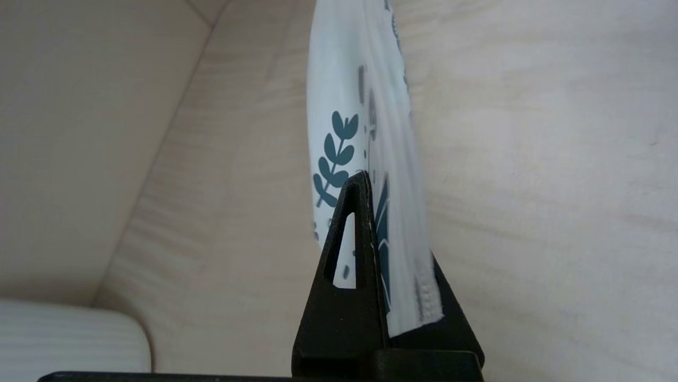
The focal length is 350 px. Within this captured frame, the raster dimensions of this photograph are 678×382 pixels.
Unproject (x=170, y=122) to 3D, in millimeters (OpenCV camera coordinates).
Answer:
(-154, -67, 311)

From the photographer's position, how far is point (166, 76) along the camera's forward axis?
0.308m

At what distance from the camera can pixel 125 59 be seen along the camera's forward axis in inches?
11.11

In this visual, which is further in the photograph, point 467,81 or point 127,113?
point 127,113

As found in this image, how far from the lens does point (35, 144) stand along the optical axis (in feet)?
0.779

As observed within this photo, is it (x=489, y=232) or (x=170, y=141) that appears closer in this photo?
(x=489, y=232)

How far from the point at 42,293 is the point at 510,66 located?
1.125 ft

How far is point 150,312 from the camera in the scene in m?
0.231

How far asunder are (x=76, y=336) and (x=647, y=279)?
264 mm

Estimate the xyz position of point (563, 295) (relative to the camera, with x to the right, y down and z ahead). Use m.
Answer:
(0.089, 0.039, 0.135)

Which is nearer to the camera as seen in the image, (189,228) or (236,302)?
(236,302)

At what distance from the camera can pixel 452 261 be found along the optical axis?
15.9 cm

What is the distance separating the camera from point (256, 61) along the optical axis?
0.943ft

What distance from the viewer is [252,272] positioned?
0.206 metres

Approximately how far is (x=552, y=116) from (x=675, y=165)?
4.9cm

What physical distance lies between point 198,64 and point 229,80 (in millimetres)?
62

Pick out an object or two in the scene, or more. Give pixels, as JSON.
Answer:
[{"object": "bag", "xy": [359, 106]}]

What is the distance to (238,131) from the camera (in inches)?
10.37
